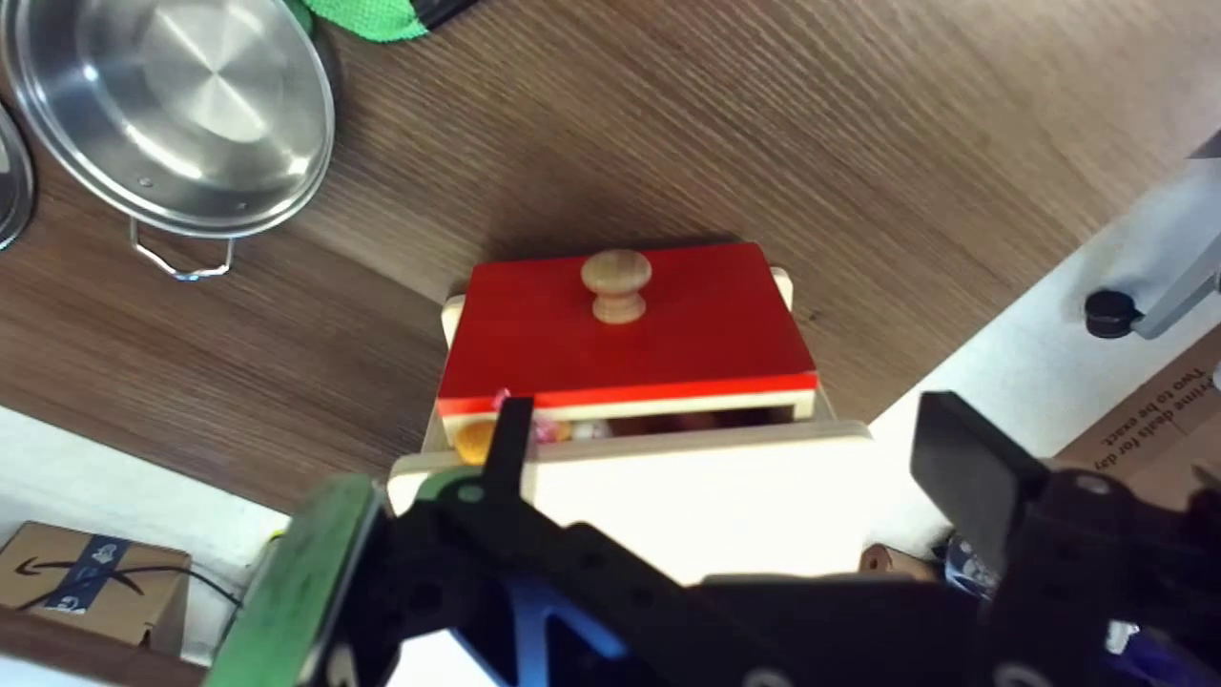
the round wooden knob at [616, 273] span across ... 1.8cm
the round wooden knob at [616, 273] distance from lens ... 22.8cm
